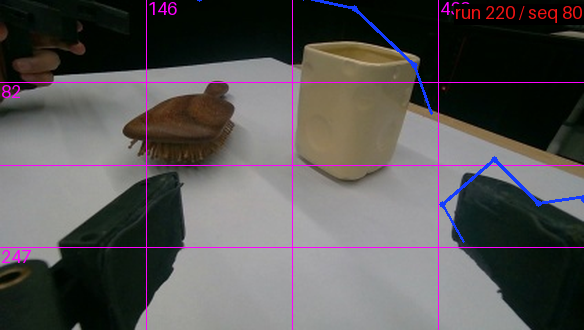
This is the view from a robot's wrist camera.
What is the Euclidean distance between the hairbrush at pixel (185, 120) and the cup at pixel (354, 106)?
14.0 centimetres.

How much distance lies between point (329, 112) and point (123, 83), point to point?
37.3 centimetres.

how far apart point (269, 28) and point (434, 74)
103.9 centimetres.

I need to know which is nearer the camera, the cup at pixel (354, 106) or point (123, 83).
The cup at pixel (354, 106).

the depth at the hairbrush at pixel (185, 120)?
25.0 centimetres.

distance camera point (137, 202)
7.0 centimetres.

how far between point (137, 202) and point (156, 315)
11.9 centimetres.

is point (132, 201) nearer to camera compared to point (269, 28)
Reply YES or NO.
YES.

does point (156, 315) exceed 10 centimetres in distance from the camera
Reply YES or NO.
YES.

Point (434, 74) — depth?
174.7 centimetres.

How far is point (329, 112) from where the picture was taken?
24.9 centimetres.

